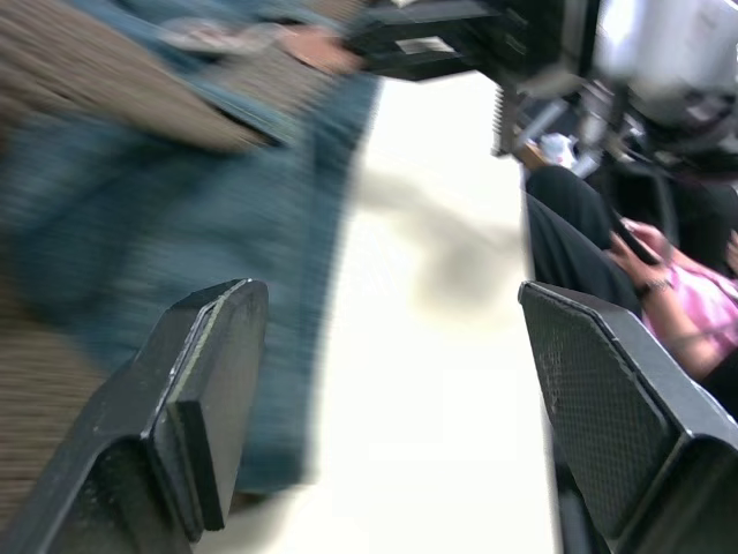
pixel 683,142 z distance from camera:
24.4 centimeters
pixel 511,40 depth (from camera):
20.4 centimeters
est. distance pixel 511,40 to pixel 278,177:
12.7 centimeters
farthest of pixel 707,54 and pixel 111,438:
Pixel 707,54
